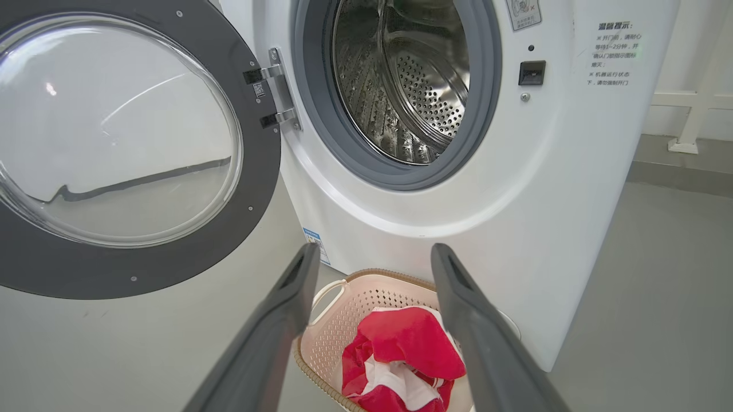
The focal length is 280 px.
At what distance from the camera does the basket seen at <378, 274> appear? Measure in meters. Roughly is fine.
0.53 m

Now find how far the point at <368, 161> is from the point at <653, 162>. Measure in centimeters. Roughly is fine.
84 cm

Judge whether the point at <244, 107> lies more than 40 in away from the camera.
no

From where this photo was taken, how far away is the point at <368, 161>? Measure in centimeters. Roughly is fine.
50 cm

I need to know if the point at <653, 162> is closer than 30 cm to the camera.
no

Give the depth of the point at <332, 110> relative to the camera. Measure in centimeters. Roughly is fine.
49 cm

